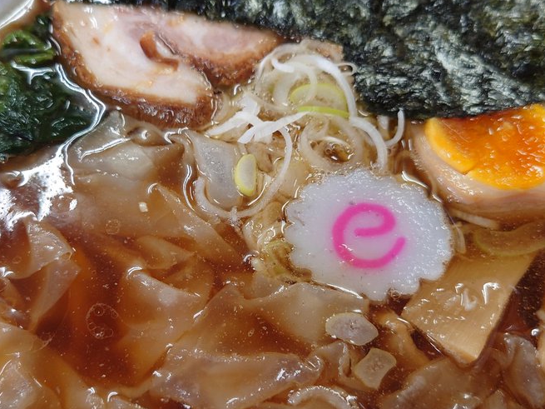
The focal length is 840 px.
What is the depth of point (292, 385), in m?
0.178
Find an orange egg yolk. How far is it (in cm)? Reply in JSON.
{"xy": [502, 145], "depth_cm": 20.5}
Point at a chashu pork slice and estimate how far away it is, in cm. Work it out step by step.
Position in the image: (155, 58)
Edge pixels: (57, 42), (250, 72)
Apparent size = sqrt((250 - 57)^2 + (72 - 42)^2) = 195 px
True size ≈ 5.2 cm
Distance = focal length * true size / apparent size = 840 * 5.2 / 195 = 22.4 cm
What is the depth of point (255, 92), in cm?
22.0
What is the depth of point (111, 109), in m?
0.220
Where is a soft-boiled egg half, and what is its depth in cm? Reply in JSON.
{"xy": [507, 162], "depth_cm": 20.3}
